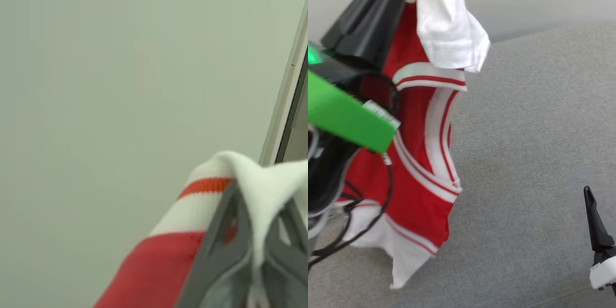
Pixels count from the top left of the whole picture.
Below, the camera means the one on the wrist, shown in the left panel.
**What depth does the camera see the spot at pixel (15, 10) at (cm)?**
65.5

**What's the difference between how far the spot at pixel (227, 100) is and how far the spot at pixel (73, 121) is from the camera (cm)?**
26.8

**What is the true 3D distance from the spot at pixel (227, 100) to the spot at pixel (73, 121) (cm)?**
42.4

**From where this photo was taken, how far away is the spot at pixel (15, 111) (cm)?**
70.2

